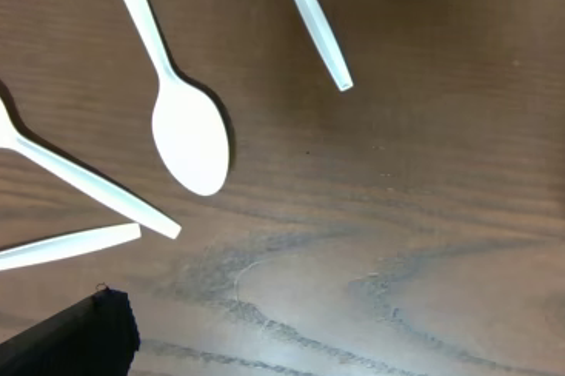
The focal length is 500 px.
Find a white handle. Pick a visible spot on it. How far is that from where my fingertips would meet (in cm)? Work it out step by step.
Where the fingertips would meet: at (349, 318), depth ≈ 9.5 cm
White handle: at (82, 179), depth ≈ 27.6 cm
Forward = object depth - fingertip depth = 27.6 - 9.5 = 18.1 cm
Right of the fingertips ≈ -15.0 cm
Down from the fingertips ≈ -1.3 cm
Straight-line distance = √(forward² + right² + down²) = √(18.1² + (-15.0)² + (-1.3)²) = 23.5 cm
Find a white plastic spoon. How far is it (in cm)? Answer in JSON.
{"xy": [188, 124], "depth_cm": 27.8}
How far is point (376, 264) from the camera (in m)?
0.28
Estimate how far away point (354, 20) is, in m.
0.28
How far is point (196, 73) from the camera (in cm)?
28.1
